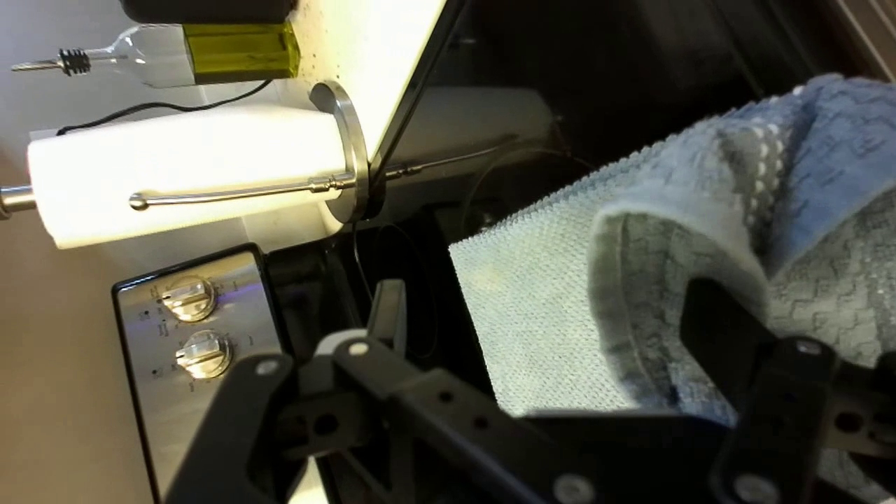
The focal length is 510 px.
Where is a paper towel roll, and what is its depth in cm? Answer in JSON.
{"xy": [232, 148], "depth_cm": 52.2}
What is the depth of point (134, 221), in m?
0.494
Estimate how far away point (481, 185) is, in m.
0.382
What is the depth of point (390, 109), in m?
0.481
